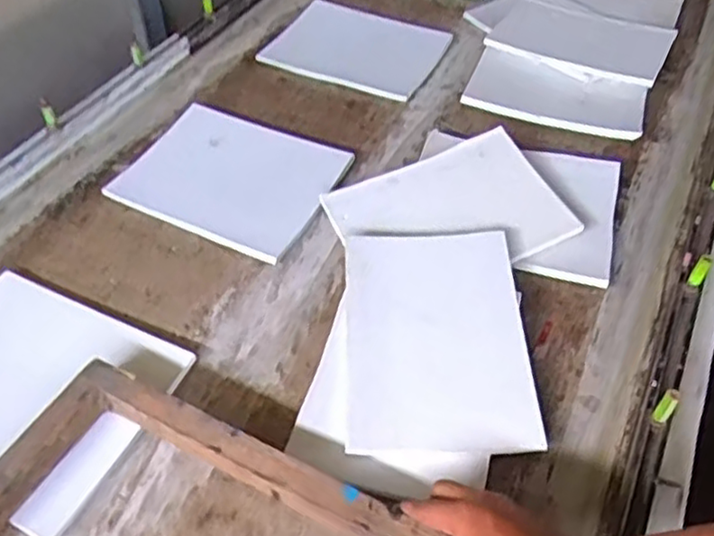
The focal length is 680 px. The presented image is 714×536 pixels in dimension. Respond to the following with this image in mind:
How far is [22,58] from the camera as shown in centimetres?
123.8

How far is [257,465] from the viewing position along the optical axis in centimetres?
61.3

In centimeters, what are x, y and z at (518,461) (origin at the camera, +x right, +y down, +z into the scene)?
(15.4, 18.4, 65.2)

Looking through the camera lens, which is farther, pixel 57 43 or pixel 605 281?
pixel 57 43

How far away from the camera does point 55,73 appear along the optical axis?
1.269 meters

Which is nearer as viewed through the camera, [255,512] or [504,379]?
[255,512]

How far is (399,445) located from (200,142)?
1.657 feet

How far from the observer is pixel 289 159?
36.34 inches

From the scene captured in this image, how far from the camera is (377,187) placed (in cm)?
85.5

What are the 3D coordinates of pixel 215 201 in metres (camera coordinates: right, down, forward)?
(-0.179, -0.083, 0.863)

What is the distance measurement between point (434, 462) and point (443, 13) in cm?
77.6

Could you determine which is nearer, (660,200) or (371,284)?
(371,284)

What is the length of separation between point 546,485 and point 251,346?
0.334m

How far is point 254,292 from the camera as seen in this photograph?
79.5 centimetres

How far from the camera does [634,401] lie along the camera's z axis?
695mm

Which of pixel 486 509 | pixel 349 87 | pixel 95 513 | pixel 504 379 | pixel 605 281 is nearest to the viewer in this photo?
pixel 486 509

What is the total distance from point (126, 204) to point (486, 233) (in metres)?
0.450

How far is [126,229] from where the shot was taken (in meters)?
0.847

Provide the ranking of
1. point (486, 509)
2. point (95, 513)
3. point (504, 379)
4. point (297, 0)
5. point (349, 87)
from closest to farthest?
point (486, 509) → point (95, 513) → point (504, 379) → point (349, 87) → point (297, 0)

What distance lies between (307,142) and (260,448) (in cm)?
47.0

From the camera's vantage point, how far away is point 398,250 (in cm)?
79.0

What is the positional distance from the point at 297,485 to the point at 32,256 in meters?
0.446

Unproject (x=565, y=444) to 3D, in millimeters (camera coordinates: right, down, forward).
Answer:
(203, 172, 668)
